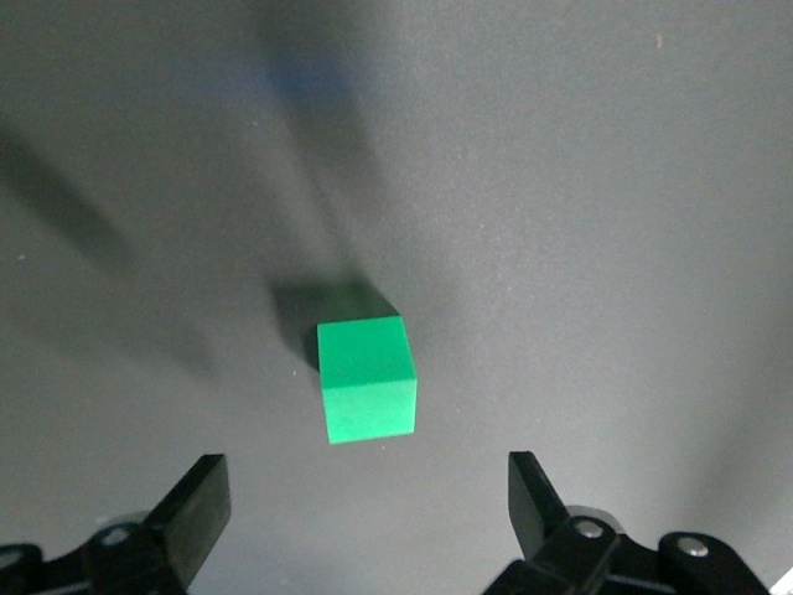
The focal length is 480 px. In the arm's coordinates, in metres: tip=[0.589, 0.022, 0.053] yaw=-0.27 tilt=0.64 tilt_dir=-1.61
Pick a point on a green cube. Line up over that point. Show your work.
Green cube: pixel (367, 371)
Where the gripper would land: (360, 418)
Error right in the image ≈ 0.005 m
Error up in the image ≈ 0.019 m
Image right, in the arm's axes = (cos(yaw), sin(yaw)) = (cos(-0.27), sin(-0.27)) = (0.964, -0.267)
Image up, in the arm's axes = (-sin(yaw), cos(yaw)) = (0.267, 0.964)
Move = error right × image right + error up × image up = 0.005 × (0.964, -0.267) + 0.019 × (0.267, 0.964) = (0.010, 0.017) m
New position = tip + move = (0.589, 0.022) + (0.010, 0.017) = (0.599, 0.039) m
Distance to move = √(0.010² + 0.017²) = 0.01972 m
Lined up before the move (within 0.02 m)? 0.01972 < 0.02, so yes
